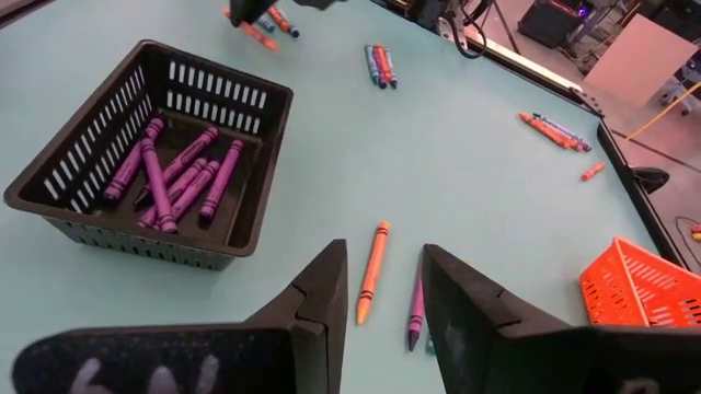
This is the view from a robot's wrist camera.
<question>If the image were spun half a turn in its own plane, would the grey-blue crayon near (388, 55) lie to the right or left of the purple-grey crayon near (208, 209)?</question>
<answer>left</answer>
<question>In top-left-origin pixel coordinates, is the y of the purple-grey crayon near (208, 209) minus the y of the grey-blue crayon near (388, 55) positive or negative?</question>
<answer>positive</answer>
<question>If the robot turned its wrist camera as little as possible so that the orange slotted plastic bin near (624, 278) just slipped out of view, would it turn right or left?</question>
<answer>left</answer>
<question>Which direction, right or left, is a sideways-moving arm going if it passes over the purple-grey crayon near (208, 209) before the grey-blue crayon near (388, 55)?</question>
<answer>right</answer>
